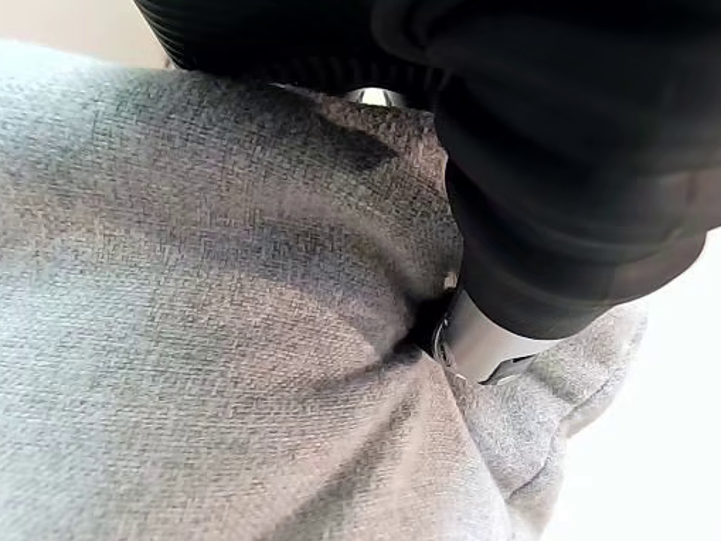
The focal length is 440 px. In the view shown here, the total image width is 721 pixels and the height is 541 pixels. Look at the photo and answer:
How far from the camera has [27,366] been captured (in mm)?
72

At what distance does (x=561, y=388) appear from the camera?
114 millimetres

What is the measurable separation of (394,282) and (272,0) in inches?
1.92

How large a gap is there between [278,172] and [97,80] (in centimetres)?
3.4

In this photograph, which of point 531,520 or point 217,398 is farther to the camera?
point 531,520

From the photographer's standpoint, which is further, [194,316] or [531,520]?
[531,520]

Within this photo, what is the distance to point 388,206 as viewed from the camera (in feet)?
0.26

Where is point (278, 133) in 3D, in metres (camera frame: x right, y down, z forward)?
(-0.014, -0.023, 0.078)

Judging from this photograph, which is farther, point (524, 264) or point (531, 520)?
point (531, 520)

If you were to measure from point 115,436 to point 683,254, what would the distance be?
90 millimetres

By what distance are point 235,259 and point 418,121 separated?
0.04 m

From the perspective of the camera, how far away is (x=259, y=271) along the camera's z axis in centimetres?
7.3

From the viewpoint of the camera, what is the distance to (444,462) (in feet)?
0.30

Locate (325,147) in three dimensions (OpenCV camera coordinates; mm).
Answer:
(-6, -21, 79)

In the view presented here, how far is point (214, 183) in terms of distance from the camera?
2.86 inches

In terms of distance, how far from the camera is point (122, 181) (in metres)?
0.07

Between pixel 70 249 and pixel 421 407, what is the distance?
7.0cm

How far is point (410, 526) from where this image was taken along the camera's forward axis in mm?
79

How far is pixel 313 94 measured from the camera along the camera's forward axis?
0.275ft

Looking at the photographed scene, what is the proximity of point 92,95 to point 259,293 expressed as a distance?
43mm

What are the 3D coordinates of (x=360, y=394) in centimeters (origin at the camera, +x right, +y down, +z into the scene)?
(0.0, 2.3, 8.0)
